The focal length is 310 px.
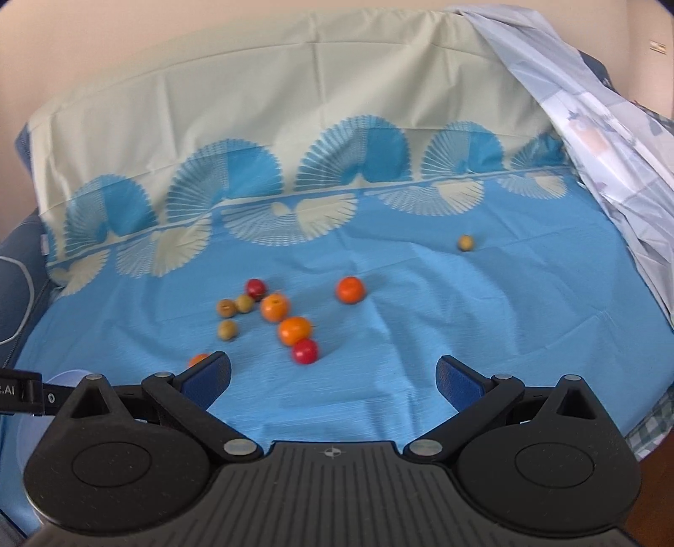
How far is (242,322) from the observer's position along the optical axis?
1.336 ft

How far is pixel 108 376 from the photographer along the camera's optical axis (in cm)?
34.1

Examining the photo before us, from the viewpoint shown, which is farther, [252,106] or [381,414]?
[252,106]

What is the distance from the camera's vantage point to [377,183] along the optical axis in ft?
2.099

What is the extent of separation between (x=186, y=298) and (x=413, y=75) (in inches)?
24.44

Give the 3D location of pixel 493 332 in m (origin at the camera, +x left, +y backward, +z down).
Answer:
(-0.192, -0.345, 0.061)

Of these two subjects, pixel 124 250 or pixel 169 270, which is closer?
pixel 169 270

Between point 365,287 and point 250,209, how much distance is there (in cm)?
29.6

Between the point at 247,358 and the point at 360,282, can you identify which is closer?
the point at 247,358

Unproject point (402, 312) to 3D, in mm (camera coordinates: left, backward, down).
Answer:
(-86, -389, 38)

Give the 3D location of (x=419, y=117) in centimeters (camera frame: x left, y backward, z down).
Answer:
(-18.4, -59.4, -35.4)

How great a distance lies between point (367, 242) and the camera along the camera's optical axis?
509mm

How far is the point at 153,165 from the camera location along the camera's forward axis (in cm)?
53.7

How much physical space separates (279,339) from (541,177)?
0.749 meters

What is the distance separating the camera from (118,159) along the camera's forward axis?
0.508 metres

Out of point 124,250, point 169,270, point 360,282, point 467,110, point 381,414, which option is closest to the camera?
point 381,414

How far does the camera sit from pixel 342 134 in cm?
55.8

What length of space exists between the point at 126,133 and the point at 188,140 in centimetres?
14.4

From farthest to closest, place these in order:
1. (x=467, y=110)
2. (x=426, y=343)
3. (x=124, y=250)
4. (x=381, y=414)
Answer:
(x=467, y=110) → (x=124, y=250) → (x=426, y=343) → (x=381, y=414)

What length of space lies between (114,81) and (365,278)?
642mm

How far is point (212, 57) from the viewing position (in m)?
0.469

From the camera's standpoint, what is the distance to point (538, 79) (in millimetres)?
527

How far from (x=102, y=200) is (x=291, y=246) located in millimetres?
442
